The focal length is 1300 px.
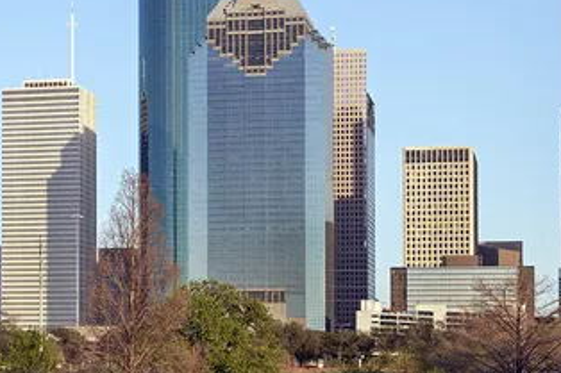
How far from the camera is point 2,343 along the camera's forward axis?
7405 centimetres

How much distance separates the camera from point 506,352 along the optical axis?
64208 mm

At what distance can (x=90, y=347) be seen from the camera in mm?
58242

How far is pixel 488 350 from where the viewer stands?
65675 millimetres

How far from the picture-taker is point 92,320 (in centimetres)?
5922

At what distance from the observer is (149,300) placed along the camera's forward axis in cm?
5693

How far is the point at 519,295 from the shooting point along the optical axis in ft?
218

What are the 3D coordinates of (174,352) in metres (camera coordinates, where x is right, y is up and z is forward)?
(-4.99, -7.80, 60.79)

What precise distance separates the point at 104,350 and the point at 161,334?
8.65 feet

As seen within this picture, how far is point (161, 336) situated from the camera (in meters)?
57.8

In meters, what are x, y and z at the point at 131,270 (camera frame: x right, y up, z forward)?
(-6.53, -3.69, 56.57)

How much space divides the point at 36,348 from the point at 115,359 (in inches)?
534

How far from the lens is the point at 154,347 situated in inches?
2256

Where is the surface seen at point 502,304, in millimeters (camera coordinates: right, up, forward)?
(11110, -5906, 65862)

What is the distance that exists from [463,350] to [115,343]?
25.6 metres

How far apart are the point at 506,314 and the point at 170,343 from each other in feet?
56.6

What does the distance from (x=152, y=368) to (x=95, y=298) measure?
157 inches
